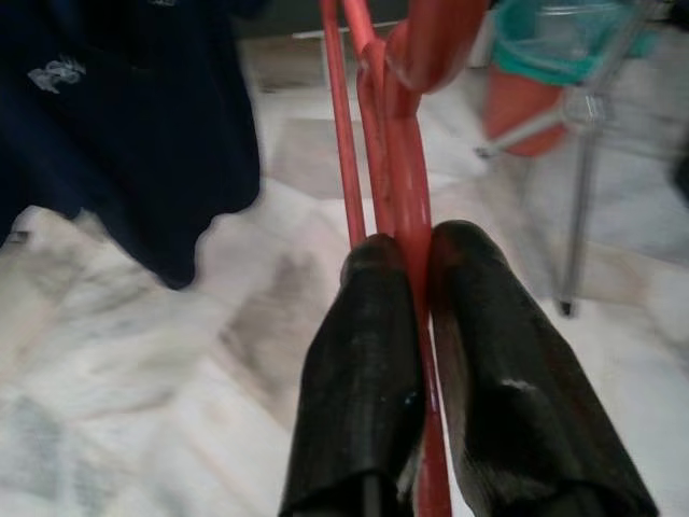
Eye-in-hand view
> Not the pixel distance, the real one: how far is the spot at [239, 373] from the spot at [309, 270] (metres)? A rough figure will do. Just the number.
0.23
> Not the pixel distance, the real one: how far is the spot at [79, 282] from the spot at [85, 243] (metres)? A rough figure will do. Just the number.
0.09
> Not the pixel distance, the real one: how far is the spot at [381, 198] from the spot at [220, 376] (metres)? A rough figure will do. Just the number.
0.74
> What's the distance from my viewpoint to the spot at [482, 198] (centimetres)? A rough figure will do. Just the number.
91
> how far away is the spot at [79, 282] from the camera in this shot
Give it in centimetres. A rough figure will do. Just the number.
87
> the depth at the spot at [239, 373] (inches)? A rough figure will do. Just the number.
30
